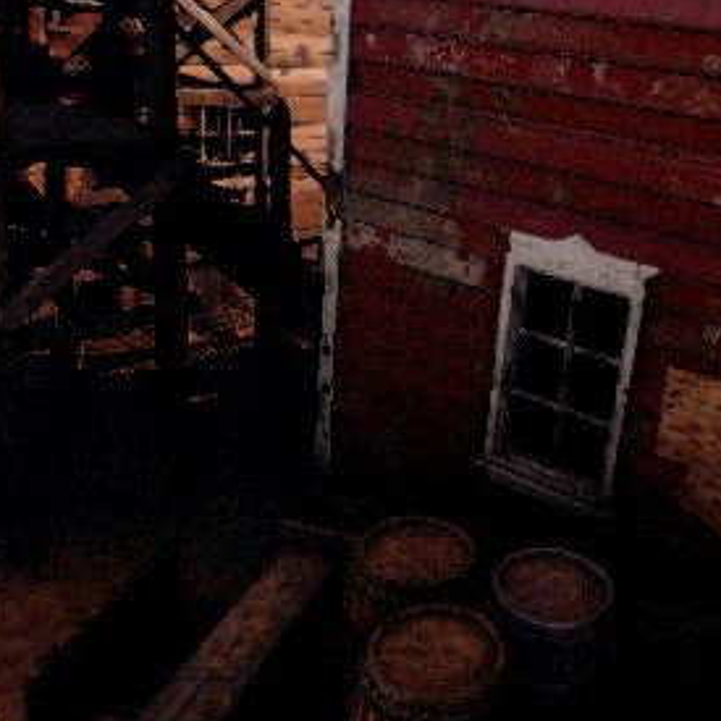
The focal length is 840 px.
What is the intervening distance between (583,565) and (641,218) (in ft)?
6.29

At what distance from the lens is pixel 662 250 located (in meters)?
4.45

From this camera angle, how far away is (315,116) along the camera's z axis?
13.5 m

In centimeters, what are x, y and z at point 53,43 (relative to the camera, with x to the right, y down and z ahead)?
(-273, -297, 843)

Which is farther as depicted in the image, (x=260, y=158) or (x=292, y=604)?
(x=260, y=158)

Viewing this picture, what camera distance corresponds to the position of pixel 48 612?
7034 millimetres

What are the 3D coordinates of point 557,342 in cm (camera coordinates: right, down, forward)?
(126, -12, 515)

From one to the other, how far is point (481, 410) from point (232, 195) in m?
3.53

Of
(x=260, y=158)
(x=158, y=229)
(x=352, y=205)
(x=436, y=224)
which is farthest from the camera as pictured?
(x=260, y=158)

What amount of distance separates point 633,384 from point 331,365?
8.13ft

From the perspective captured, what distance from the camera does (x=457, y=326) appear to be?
221 inches

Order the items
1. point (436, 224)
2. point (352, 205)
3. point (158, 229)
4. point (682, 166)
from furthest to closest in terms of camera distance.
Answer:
1. point (158, 229)
2. point (352, 205)
3. point (436, 224)
4. point (682, 166)

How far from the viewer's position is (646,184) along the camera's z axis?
173 inches

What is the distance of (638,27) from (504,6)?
2.82 feet

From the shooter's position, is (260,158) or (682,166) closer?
(682,166)

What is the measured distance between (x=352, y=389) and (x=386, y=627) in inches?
110

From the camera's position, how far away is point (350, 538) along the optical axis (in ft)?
16.6

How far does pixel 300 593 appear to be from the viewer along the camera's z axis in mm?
4763

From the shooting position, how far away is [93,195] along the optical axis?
36.2ft

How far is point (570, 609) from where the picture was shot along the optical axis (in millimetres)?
3933

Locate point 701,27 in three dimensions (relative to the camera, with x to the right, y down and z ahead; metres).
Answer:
(1.74, -1.71, 3.98)

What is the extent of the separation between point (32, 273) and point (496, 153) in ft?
25.0

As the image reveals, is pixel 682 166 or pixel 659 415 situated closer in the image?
pixel 682 166
